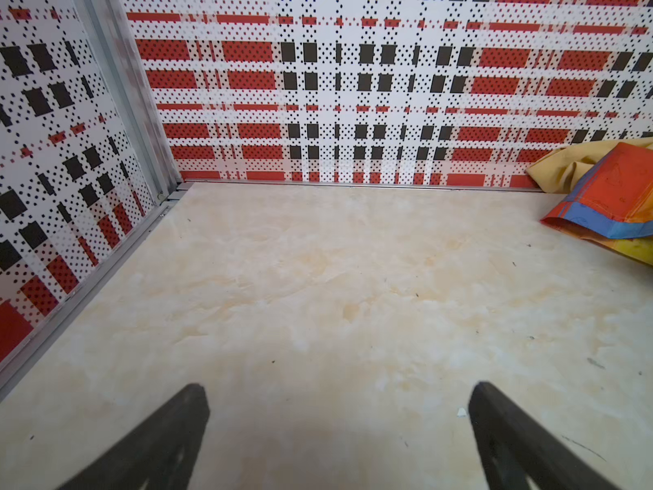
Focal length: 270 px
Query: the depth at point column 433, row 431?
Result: I'd say 18.2cm.
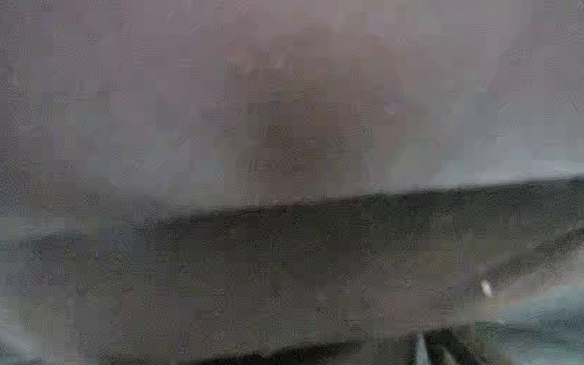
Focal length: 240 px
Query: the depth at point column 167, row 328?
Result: I'd say 8.7cm.
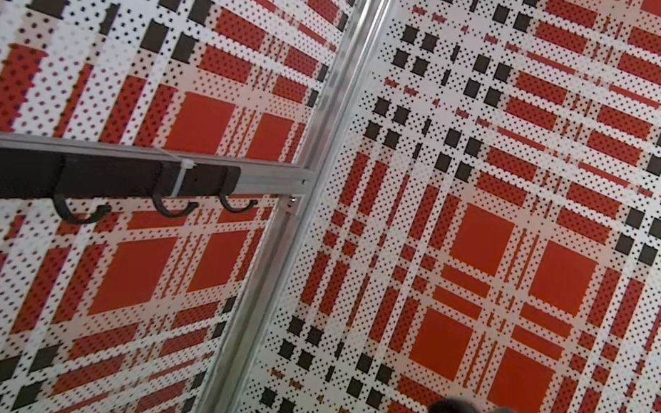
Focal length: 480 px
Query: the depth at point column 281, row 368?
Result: I'd say 74.5cm.
